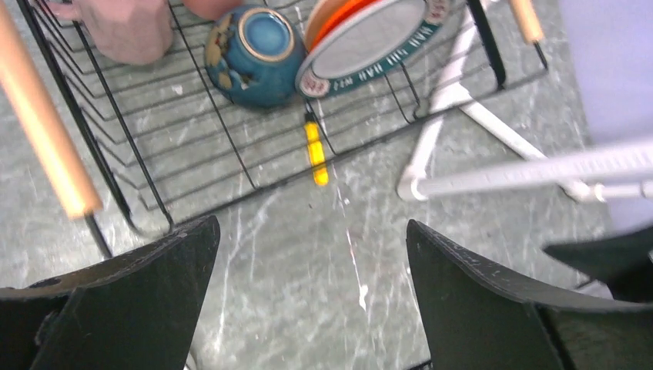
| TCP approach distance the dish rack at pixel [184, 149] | 20 cm |
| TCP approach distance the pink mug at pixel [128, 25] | 21 cm |
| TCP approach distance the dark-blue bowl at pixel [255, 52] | 25 cm |
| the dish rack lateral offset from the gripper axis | 16 cm left |
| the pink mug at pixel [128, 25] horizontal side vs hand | Left |
